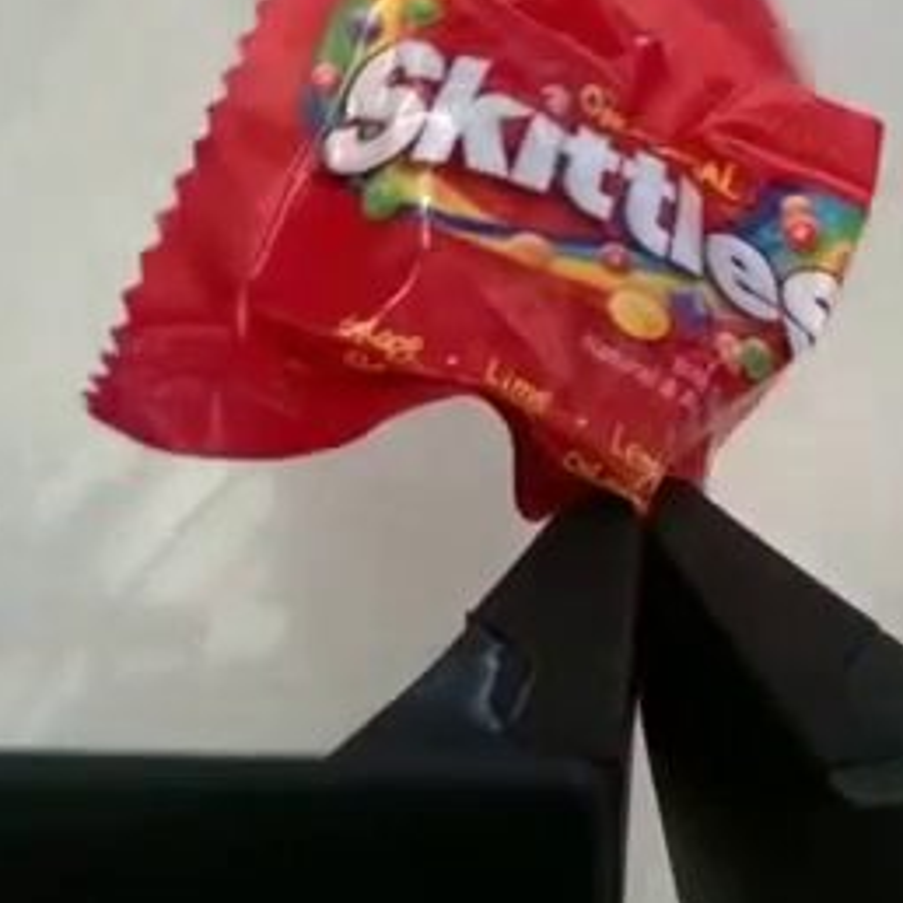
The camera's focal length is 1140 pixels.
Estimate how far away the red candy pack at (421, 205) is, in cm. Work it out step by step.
Actual size ≈ 6.0 cm
Opposite edges: (211, 120), (792, 355)
Size in the image = √((792 − 211)² + (355 − 120)²) = 627 px
Depth = focal length × actual size / size in the image = 1140 × 6.0 / 627 = 10.9 cm
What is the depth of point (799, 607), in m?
0.075
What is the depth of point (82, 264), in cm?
19.3
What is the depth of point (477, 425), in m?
0.196
